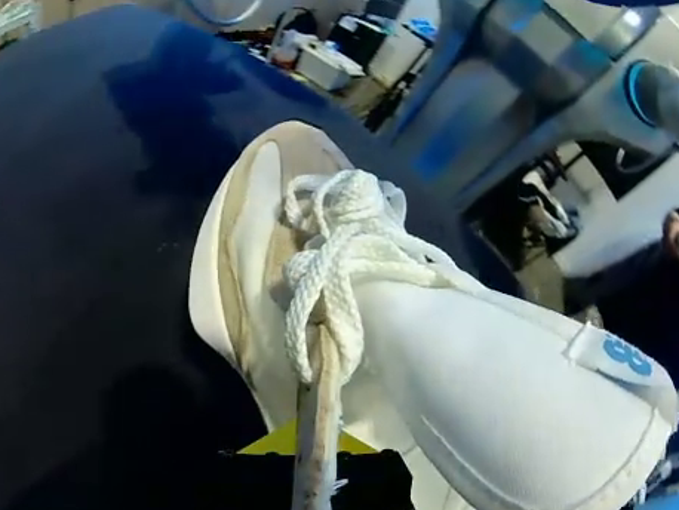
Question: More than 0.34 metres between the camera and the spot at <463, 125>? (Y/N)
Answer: Y.

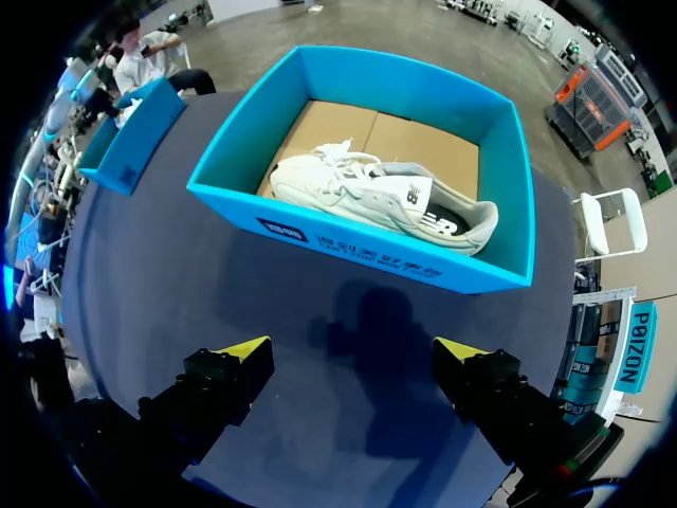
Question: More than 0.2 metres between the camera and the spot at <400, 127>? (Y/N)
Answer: Y.

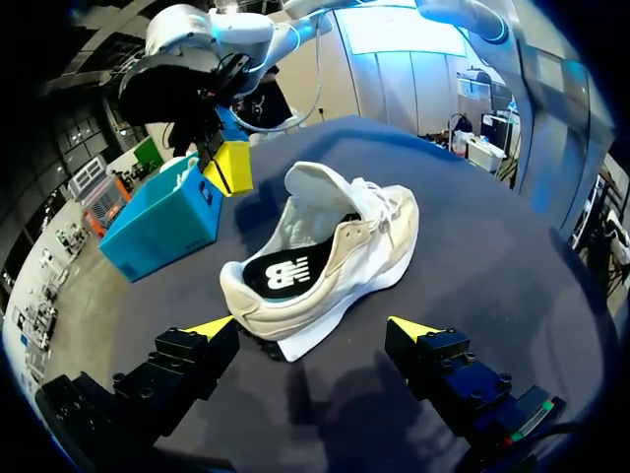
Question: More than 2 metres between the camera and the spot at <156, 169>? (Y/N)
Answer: Y.

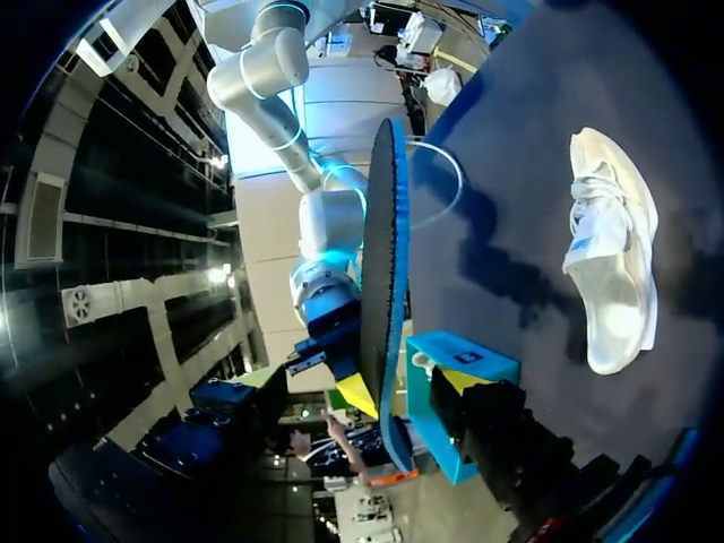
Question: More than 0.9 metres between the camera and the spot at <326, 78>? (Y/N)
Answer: Y.

